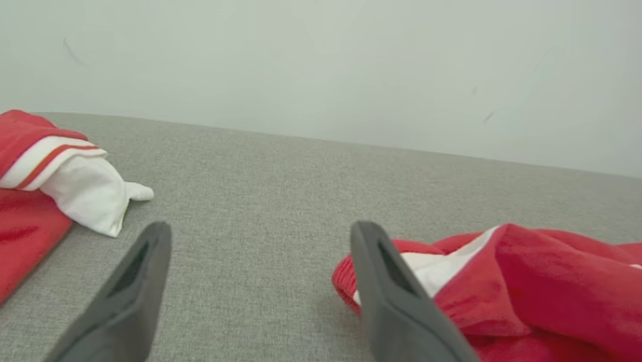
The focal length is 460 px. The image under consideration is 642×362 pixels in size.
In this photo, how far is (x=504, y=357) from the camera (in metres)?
0.213

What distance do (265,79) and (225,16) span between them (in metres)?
0.091

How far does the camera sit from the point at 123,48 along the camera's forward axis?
0.540 meters

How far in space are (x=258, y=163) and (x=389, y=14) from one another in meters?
0.307

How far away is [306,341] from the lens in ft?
0.694

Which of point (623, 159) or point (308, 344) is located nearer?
point (308, 344)

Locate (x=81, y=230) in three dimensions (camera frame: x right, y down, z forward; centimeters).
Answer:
(-13.9, 2.9, 24.5)

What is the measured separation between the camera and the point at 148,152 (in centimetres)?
35.0

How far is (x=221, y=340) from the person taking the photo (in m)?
0.203

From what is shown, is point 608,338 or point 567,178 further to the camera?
point 567,178

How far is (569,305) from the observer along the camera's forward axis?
0.208 meters

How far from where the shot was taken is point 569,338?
0.220 m

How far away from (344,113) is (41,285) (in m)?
0.464

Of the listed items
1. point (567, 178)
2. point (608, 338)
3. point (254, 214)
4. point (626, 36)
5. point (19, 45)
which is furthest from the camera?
point (626, 36)

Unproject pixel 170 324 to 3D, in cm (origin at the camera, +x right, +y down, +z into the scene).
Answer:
(-7.1, 6.7, 20.3)

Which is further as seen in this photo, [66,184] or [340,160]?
[340,160]

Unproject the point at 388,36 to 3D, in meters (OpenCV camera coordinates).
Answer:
(0.080, -0.178, 0.579)

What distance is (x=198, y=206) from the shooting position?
0.947 feet

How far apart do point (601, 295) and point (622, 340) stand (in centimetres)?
2.1

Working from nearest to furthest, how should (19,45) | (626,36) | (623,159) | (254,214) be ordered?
(254,214)
(19,45)
(626,36)
(623,159)

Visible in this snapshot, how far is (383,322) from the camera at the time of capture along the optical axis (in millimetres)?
81

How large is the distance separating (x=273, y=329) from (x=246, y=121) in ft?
1.389

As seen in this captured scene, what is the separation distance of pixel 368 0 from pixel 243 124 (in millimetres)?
217
